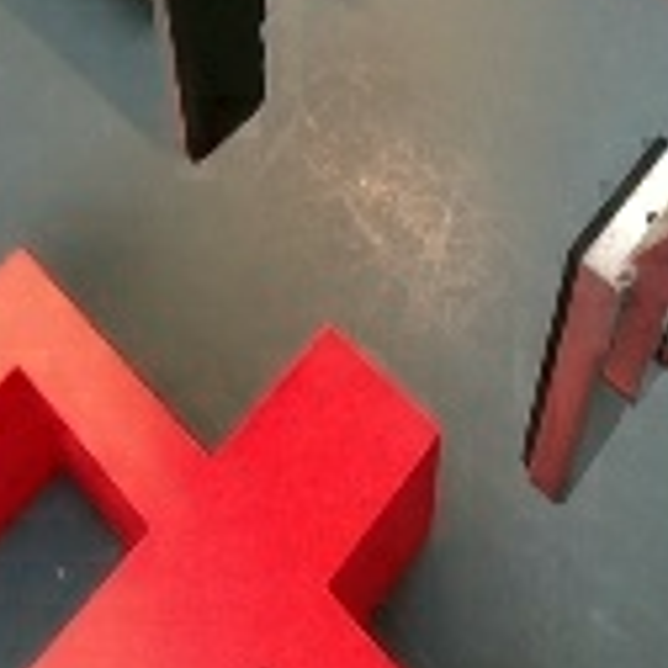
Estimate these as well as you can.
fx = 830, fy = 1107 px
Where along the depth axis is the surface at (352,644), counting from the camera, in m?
0.139 m
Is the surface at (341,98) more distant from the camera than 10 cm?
yep
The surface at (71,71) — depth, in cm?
26.1 cm
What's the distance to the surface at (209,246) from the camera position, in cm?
22.5 cm
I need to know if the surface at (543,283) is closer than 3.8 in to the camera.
nope
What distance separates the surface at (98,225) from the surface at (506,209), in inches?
4.4 in
